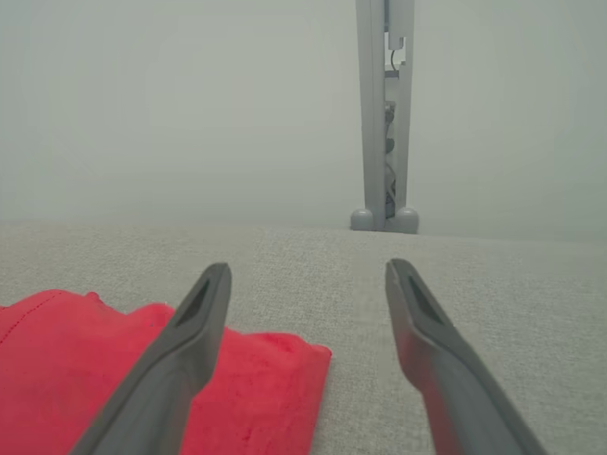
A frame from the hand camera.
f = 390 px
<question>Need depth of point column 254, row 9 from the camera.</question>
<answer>53.5cm or so.</answer>
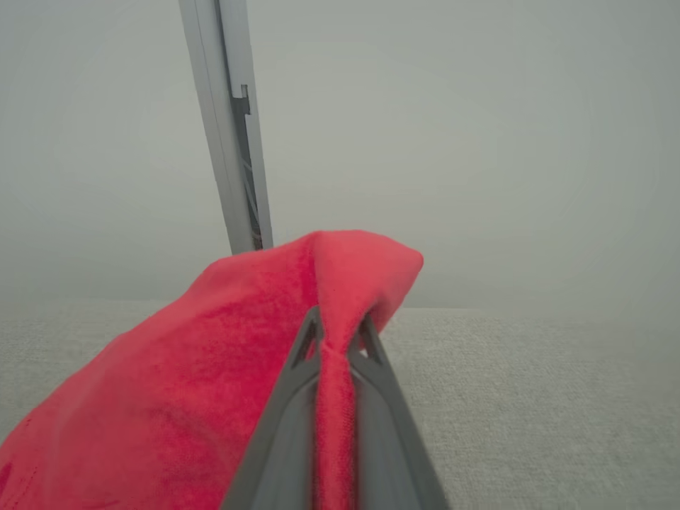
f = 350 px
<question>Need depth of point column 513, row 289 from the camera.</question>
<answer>53.8cm or so.</answer>
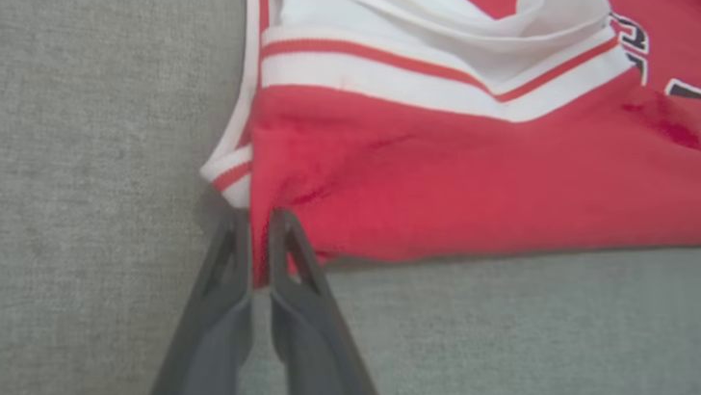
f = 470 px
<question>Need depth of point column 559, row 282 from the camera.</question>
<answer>18.4cm or so.</answer>
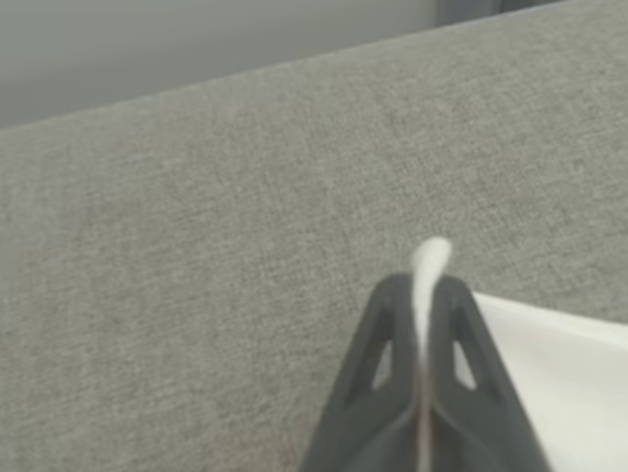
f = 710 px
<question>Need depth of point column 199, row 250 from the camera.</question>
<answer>13.2cm or so.</answer>
